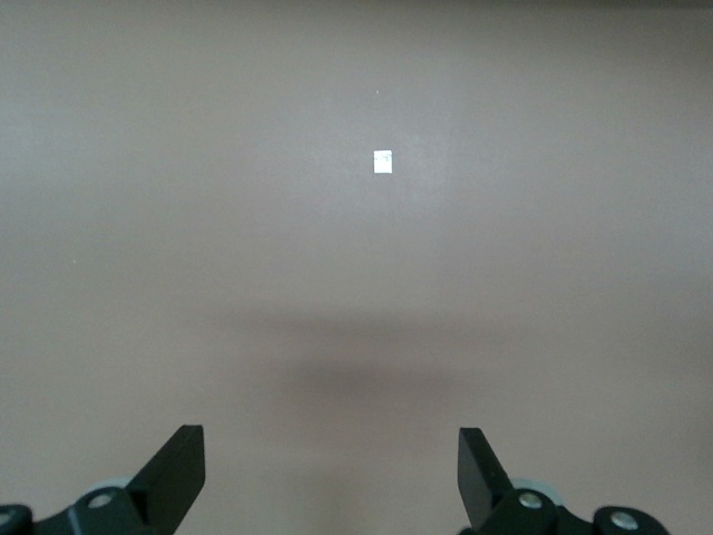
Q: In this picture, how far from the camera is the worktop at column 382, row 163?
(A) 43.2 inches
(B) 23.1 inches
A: B
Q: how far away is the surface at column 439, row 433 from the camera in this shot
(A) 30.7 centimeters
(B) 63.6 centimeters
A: B
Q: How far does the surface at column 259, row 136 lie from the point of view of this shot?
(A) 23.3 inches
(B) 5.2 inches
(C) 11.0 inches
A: A
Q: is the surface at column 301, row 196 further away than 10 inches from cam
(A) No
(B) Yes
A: B
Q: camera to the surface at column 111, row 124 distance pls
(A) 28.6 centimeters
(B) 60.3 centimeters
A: B
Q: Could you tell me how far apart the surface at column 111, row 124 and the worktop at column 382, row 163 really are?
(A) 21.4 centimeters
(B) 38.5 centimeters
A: B
